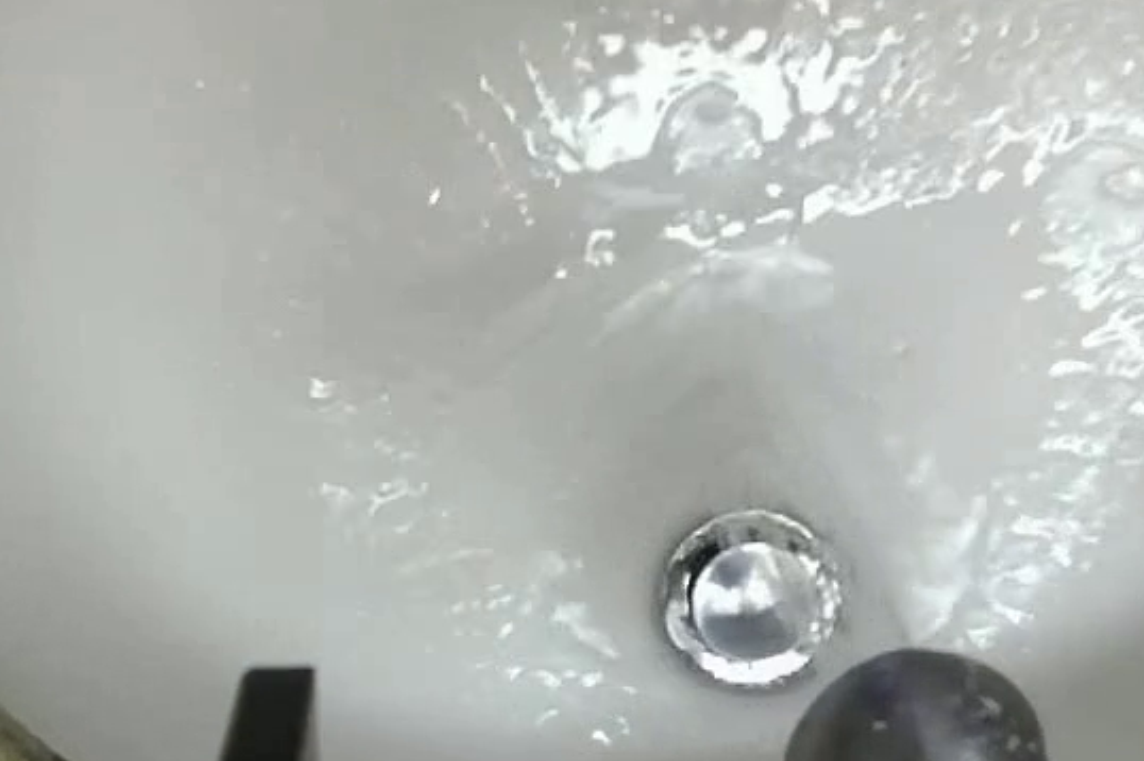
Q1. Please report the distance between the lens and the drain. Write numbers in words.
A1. Thirteen inches

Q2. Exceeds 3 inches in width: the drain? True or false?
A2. False

